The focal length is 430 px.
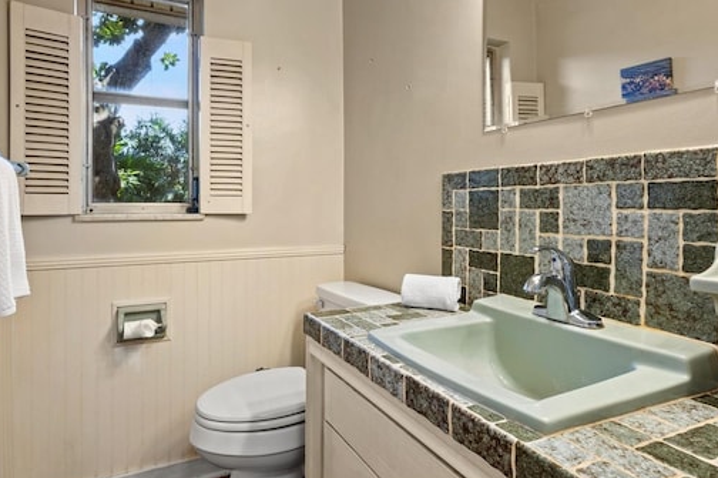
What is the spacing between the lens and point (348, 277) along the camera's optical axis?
6.82ft

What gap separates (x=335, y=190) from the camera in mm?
2084

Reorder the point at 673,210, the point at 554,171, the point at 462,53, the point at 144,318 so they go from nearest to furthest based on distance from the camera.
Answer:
the point at 673,210, the point at 554,171, the point at 462,53, the point at 144,318

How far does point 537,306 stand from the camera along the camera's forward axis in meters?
1.13

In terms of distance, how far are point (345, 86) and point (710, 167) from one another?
153cm

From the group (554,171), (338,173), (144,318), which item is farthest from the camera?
(338,173)

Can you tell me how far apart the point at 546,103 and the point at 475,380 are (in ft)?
2.52

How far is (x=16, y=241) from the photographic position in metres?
1.11

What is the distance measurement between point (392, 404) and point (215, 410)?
78 cm

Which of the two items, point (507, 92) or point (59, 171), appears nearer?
point (507, 92)

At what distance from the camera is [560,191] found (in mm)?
1102

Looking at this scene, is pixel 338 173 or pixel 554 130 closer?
pixel 554 130

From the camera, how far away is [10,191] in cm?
106

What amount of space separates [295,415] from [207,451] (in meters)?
0.29

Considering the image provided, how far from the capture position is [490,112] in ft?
4.26

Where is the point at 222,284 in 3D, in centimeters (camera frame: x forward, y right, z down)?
(182, -60, 20)

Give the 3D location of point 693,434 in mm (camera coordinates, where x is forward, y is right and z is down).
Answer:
(624, 442, 259)

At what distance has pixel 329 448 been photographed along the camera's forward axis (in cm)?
111

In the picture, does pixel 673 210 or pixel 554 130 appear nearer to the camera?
pixel 673 210

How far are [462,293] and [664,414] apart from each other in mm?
741

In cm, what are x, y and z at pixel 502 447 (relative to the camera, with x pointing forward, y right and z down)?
(59, 19, 27)

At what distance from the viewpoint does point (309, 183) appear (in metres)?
2.02

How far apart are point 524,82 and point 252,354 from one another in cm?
150
